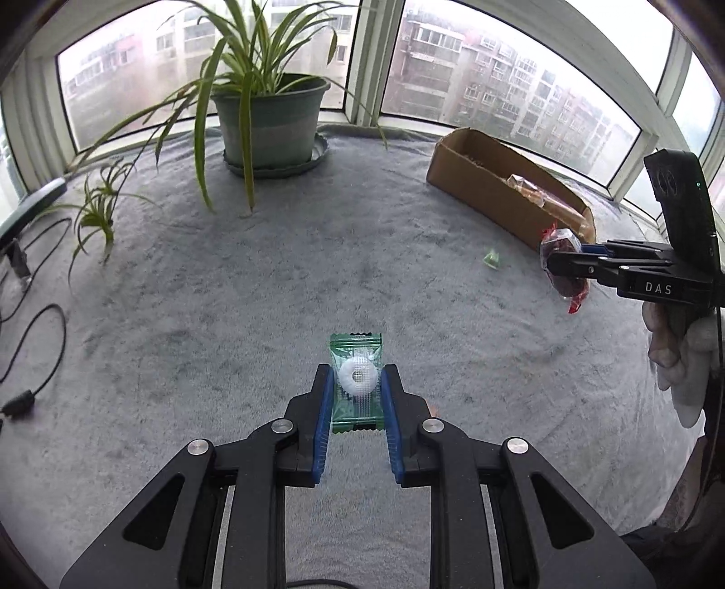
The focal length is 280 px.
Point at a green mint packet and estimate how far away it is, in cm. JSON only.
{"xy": [356, 354], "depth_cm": 12.1}
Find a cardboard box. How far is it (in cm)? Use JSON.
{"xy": [471, 166], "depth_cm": 30.1}
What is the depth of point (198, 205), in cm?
27.7
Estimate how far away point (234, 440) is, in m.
0.159
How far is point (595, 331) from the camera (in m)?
0.261
